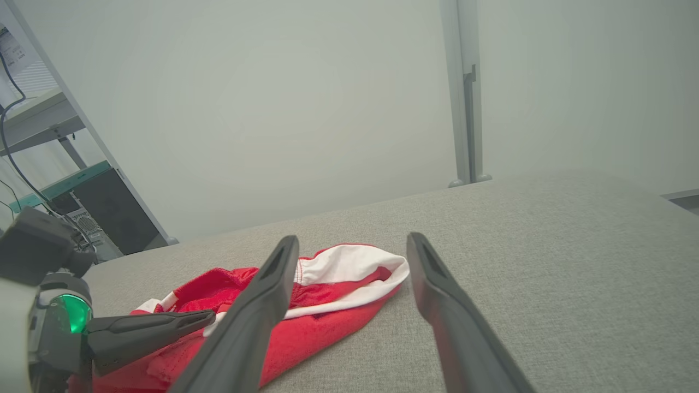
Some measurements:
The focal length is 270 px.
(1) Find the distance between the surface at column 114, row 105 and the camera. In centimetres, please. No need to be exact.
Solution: 68 centimetres
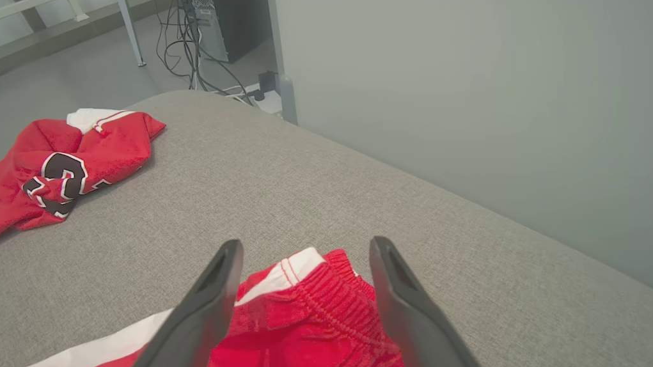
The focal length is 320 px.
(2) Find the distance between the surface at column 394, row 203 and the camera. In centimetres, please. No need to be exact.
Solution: 31 centimetres
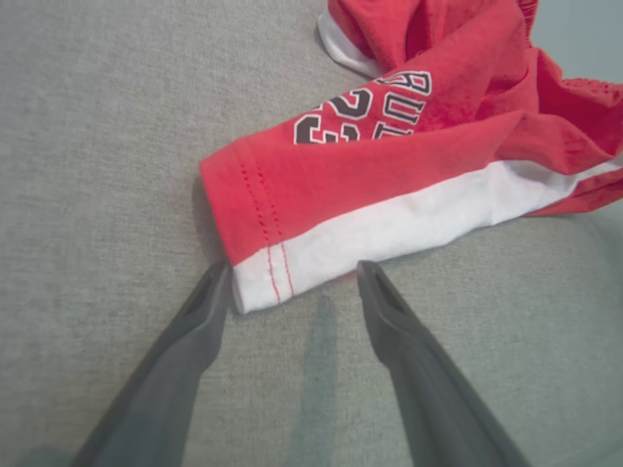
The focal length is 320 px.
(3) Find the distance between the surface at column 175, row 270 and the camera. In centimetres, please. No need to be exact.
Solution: 10 centimetres
